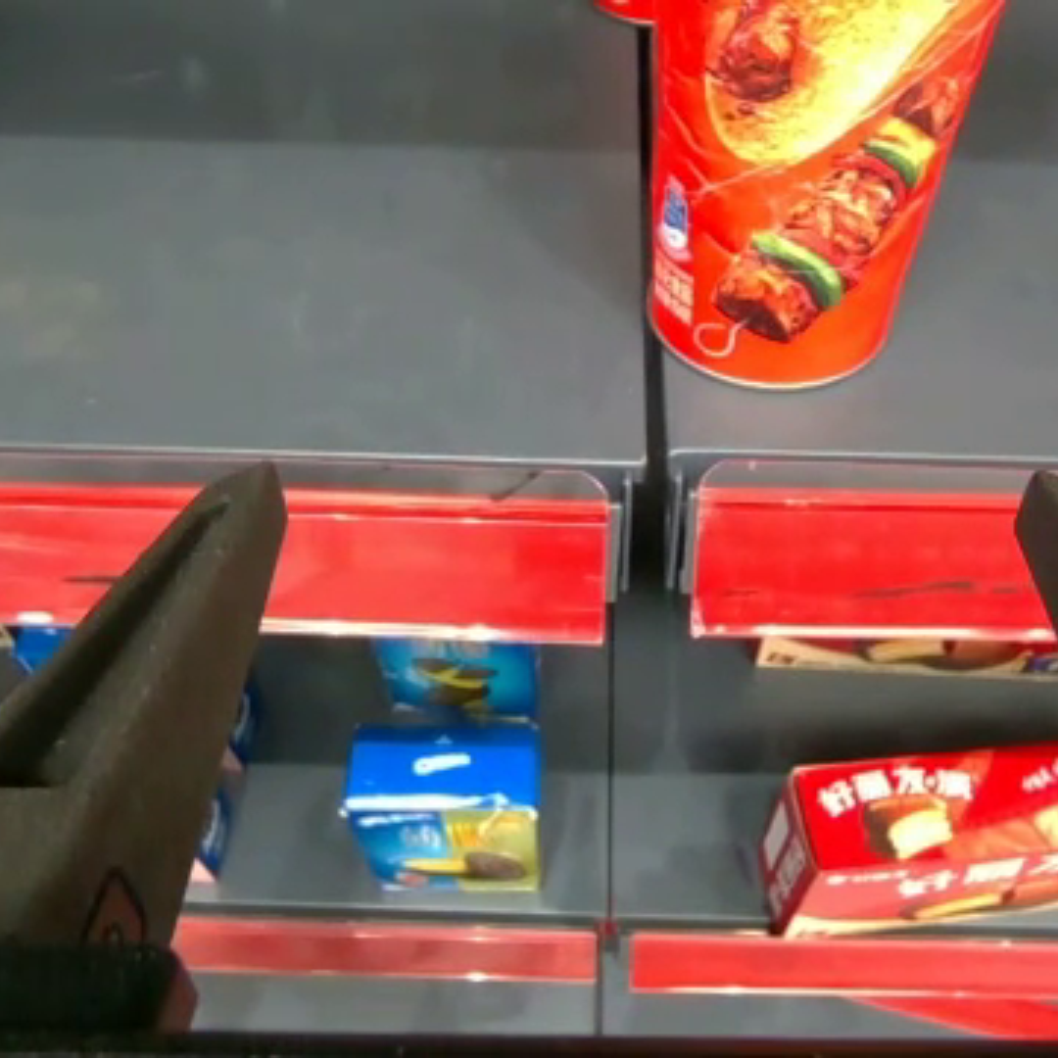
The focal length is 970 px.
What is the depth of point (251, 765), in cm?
53.6
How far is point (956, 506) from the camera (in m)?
0.22
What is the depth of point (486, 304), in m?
0.27
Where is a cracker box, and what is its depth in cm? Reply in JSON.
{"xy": [941, 836], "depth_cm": 44.3}
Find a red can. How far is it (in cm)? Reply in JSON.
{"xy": [812, 86], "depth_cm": 18.7}
